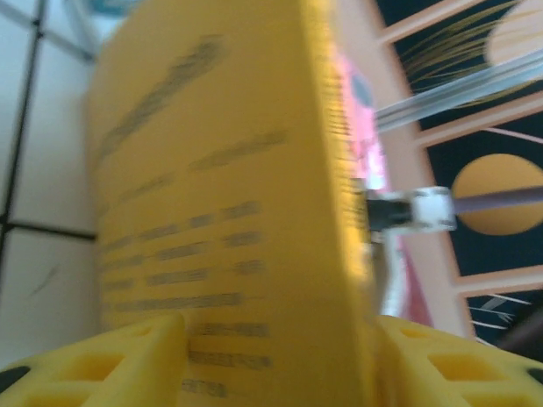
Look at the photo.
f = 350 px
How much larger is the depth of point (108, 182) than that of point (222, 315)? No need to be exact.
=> ~56 millimeters
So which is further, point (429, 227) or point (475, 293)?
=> Point (475, 293)
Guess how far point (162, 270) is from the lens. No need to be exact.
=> ~116 millimeters
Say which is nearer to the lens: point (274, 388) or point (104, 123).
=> Point (274, 388)
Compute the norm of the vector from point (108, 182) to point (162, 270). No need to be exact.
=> ~59 millimeters
